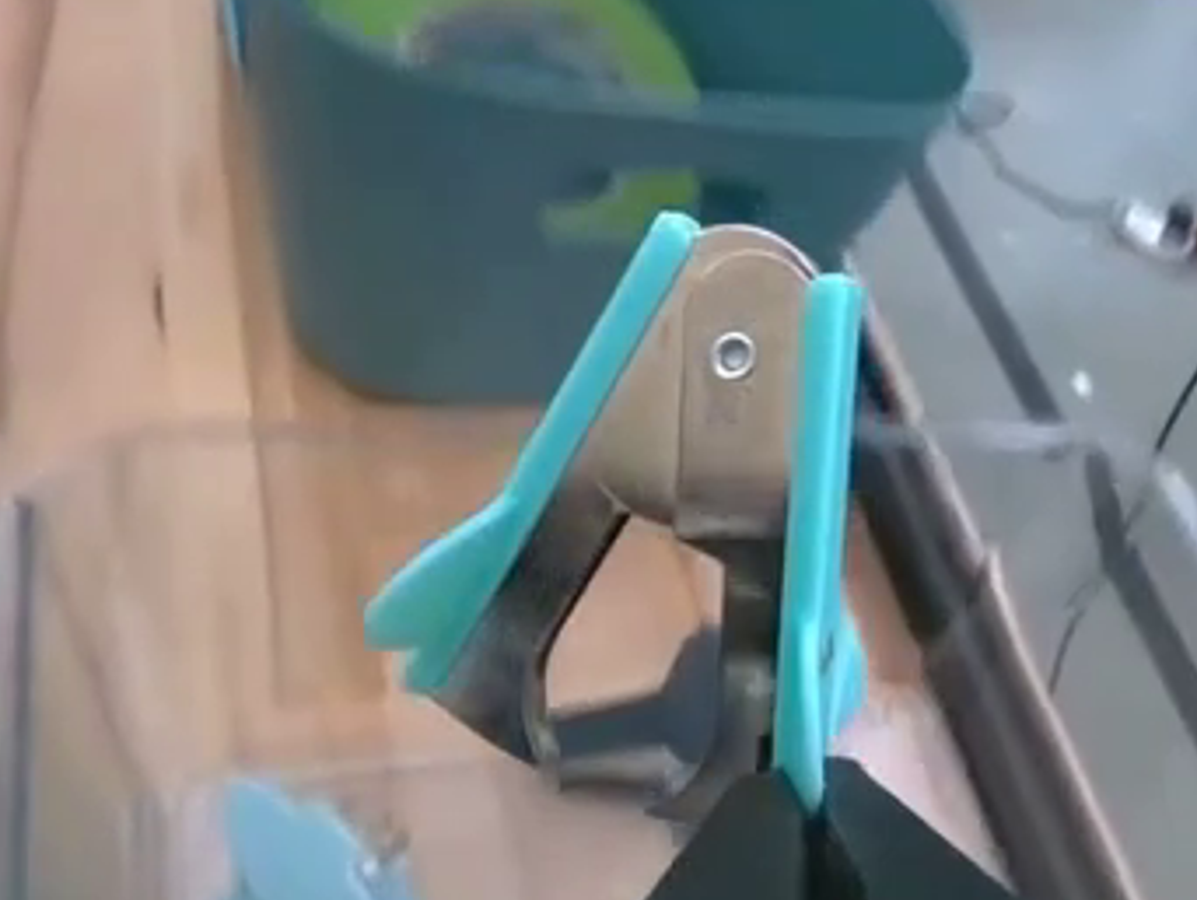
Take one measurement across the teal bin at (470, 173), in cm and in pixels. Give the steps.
Real span ≈ 15.3 cm
Edge pixels: (271, 190), (890, 190)
Span in pixels = 890 − 271 = 619 px
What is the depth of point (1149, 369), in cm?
191.5
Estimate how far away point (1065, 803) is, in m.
0.298
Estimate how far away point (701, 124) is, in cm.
24.4
